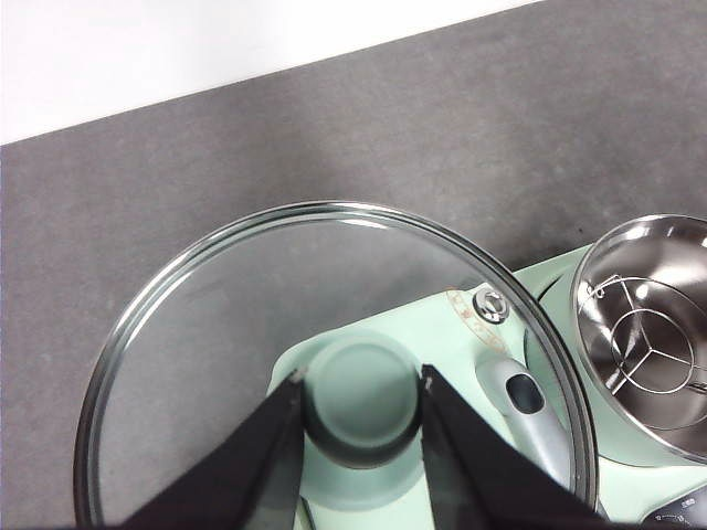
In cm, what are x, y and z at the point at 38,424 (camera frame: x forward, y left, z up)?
(39.8, 25.6, -12.6)

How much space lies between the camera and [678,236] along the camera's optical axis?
345 mm

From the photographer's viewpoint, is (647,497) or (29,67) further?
(29,67)

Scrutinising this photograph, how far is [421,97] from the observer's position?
543mm

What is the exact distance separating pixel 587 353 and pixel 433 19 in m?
0.440

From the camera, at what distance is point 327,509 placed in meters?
0.134

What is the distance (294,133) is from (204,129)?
9.1 cm

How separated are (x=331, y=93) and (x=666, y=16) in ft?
1.395

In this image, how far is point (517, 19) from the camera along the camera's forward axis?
59.5cm

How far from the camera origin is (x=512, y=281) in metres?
0.185

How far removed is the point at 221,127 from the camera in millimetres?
516

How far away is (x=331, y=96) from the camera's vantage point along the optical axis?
539mm

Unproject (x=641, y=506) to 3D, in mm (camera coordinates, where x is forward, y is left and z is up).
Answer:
(342, -190, -164)

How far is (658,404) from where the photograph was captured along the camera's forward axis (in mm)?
376

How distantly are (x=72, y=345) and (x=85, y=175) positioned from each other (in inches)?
6.64

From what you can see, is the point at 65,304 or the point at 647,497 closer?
the point at 647,497

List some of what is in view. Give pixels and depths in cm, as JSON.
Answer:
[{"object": "steamer", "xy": [646, 332], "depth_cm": 38.3}]
